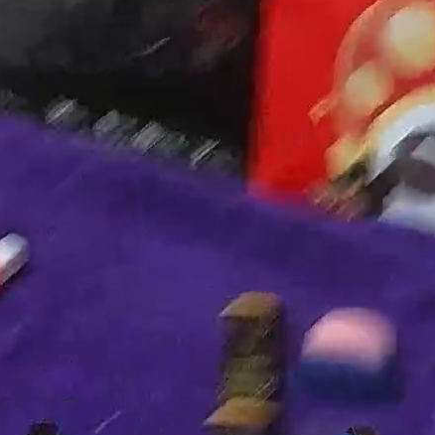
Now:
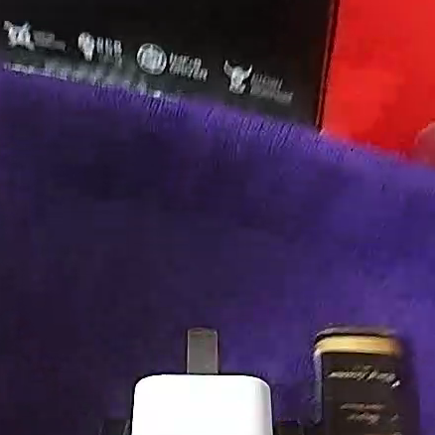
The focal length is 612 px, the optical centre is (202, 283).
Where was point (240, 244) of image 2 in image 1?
[189, 251]
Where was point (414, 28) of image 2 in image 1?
[299, 125]
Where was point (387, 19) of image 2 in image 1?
[284, 120]
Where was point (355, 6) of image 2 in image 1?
[266, 111]
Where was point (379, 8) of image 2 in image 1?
[280, 113]
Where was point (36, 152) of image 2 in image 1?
[69, 188]
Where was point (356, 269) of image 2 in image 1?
[257, 269]
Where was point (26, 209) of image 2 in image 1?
[60, 222]
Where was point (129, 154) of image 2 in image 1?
[127, 193]
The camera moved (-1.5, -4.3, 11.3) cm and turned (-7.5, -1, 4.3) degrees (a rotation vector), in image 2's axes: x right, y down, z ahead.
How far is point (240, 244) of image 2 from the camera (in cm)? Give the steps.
Match in image 1: (189, 251)
Lens distortion: small
Without the rotation = (189, 251) rotated by (7.5, 1, -4.3) degrees = (194, 170)
Parallax in y = 170 − 244 = -74 px
Pixels from centre = 170 − 283 = -113 px
Depth = (focal length × move down − pixels from centre × move ahead) / parallax = (612 × (-4.3) − (-113) × 11.3) / (-74) = (-2631.6 − (-1276.9)) / (-74) = -1354.7 / (-74) = 18.3 cm
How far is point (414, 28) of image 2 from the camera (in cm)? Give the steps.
Match in image 1: (299, 125)
Lens distortion: too large to triangulate
Estimated depth ≈ 14.8 cm
